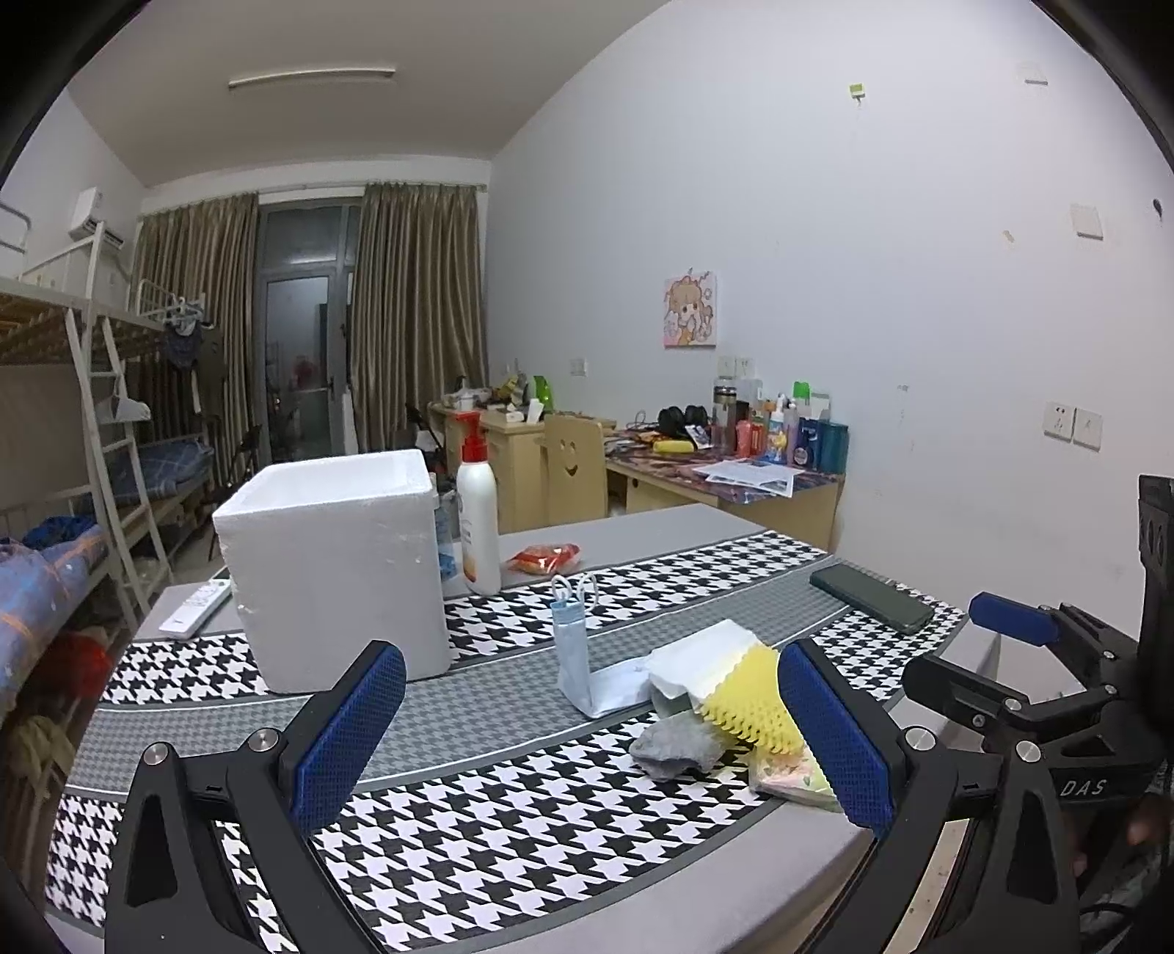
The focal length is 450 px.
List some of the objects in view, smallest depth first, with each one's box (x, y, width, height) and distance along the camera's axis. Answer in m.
gray cloth: [629, 710, 108, 71], 0.244 m
white foam box: [213, 450, 238, 243], 0.279 m
dark green smartphone: [810, 564, 123, 71], 0.416 m
red snack package: [507, 544, 73, 32], 0.536 m
wooden chair: [544, 415, 64, 110], 1.405 m
anime picture: [663, 269, 54, 79], 1.649 m
brown curtain: [350, 183, 136, 268], 3.398 m

